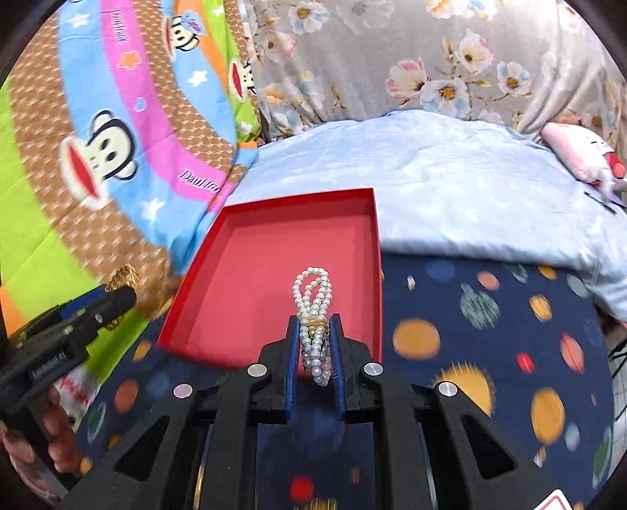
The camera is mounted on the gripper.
* **camera-to-spot at pixel <301, 415> distance (m):** 0.190
* **camera-to-spot at pixel <325, 244> distance (m):** 0.331
* **camera-to-spot at pixel <312, 139> distance (m):** 0.805
* **camera-to-spot at pixel <356, 274> distance (m):** 0.290
* **camera-to-spot at pixel <454, 195> distance (m):** 0.375
